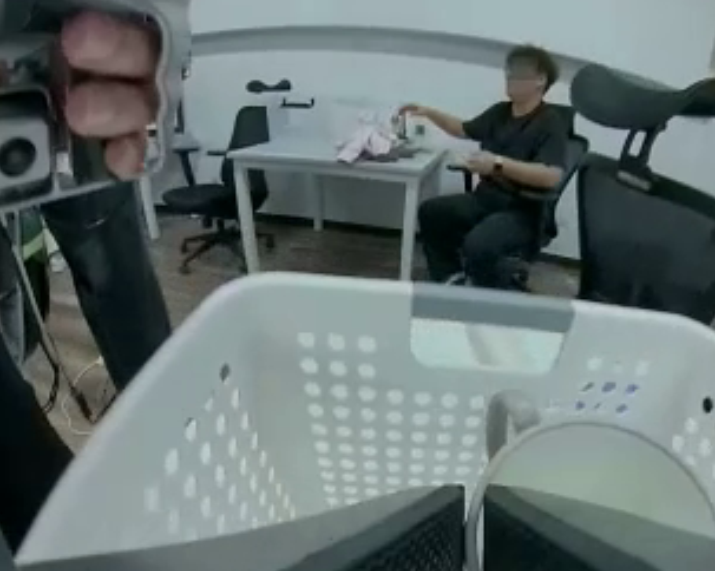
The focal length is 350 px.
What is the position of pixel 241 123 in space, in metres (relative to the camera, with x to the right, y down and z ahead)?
(-0.829, -1.092, 2.454)

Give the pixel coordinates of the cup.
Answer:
(614, 482)

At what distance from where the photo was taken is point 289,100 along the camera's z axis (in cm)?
244.8

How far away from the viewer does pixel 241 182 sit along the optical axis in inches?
76.50

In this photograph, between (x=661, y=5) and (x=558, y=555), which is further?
(x=661, y=5)

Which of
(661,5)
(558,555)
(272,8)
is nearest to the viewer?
(558,555)

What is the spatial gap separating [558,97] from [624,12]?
722mm

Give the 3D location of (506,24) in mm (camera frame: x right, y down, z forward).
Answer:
(815, -1685, 1864)

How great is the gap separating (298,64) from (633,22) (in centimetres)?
229.7

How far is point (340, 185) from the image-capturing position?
2800 millimetres

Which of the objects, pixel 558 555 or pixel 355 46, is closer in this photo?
pixel 558 555

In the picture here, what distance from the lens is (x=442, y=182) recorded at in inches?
100.22

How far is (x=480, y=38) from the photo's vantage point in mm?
1971

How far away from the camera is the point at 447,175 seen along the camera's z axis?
250.5cm

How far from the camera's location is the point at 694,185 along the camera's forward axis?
1.828 meters

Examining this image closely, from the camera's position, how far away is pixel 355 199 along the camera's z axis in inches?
111.00

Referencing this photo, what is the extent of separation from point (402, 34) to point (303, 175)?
49.55 inches

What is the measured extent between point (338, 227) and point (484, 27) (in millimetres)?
1816
